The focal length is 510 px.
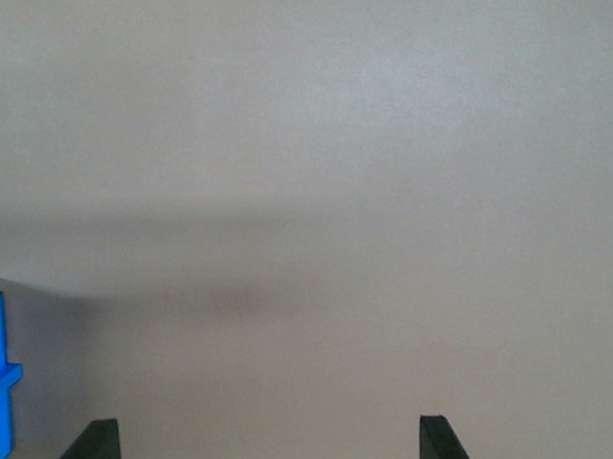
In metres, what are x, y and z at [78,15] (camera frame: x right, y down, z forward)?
(-0.255, -0.239, 0.567)

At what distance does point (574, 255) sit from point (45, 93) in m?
0.648

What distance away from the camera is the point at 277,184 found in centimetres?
59.6

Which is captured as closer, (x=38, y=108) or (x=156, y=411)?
(x=38, y=108)

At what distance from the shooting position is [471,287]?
24.17 inches

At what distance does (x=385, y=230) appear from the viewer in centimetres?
60.4

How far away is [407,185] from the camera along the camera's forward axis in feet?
1.948

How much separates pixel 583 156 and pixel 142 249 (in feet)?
1.736

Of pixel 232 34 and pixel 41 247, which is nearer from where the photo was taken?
pixel 232 34

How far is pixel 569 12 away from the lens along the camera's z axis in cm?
55.8

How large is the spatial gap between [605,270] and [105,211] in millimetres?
604

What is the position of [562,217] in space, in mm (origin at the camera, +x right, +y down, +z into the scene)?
(301, -14, 597)

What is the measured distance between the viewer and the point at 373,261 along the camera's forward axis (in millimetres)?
610

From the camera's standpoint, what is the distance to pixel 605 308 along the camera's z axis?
0.615 meters

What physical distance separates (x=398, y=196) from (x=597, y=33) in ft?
0.917

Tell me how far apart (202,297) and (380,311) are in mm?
218

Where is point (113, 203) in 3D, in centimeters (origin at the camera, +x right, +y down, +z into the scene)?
(-23.0, -3.0, 60.3)

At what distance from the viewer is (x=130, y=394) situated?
0.646 meters

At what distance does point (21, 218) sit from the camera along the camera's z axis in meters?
0.608

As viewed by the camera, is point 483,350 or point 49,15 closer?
point 49,15

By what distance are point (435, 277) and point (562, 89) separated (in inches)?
10.07
